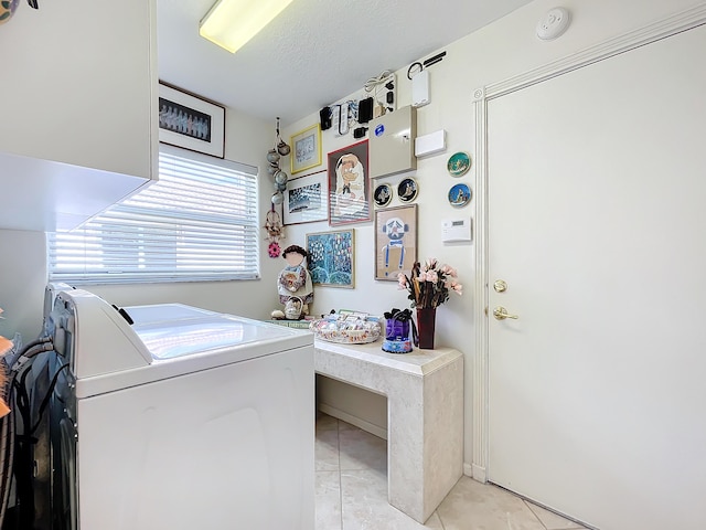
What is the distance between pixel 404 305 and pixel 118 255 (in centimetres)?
189

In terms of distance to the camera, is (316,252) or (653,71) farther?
(316,252)

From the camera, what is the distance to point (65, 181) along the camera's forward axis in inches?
24.3

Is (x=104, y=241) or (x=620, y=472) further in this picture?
(x=104, y=241)

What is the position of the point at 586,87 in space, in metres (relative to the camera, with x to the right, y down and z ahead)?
(1.06, -0.80, 1.39)

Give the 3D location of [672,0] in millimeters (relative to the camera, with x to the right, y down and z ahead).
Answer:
(1235, -1022, 1188)

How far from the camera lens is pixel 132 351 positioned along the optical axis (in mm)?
643

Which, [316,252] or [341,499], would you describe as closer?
[341,499]

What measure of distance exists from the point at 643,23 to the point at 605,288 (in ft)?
3.58

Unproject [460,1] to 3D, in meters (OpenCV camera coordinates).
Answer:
(0.52, -1.27, 1.48)

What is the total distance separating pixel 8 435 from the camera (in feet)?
1.79

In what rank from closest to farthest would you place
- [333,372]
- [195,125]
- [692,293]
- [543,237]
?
[692,293], [543,237], [333,372], [195,125]

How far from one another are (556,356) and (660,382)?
357 millimetres

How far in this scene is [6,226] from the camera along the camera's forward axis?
1182 mm

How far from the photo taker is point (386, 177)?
2090 mm

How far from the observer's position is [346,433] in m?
2.27

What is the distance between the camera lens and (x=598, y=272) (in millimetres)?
1379

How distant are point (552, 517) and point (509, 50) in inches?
90.9

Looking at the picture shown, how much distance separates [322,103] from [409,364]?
2030mm

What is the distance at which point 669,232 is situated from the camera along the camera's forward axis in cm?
123

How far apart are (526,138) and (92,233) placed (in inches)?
100

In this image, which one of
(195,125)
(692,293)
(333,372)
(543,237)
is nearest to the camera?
(692,293)

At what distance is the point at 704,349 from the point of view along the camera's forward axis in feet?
3.84
